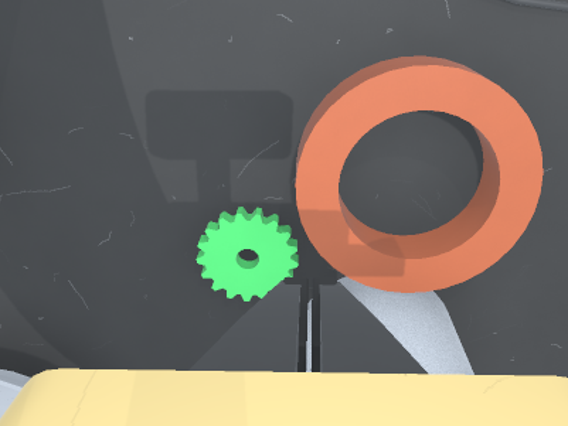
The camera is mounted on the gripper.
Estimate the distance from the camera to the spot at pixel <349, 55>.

The estimated depth of the spot at pixel <349, 55> from the camera is 23.7 centimeters.

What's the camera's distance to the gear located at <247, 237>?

The gear located at <247, 237> appears at a camera distance of 27.3 centimeters.

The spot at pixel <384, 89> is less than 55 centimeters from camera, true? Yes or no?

yes

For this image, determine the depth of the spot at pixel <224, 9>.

The spot at pixel <224, 9> has a depth from the camera of 23.0 centimeters.

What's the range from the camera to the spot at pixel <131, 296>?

The estimated depth of the spot at pixel <131, 296> from the camera is 30.1 centimeters.

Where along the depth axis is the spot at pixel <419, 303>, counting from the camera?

Measured from the camera, the spot at pixel <419, 303> is 26.9 centimeters away.

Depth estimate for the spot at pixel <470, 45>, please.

From the lens, the spot at pixel <470, 45> is about 23.3 centimeters away.

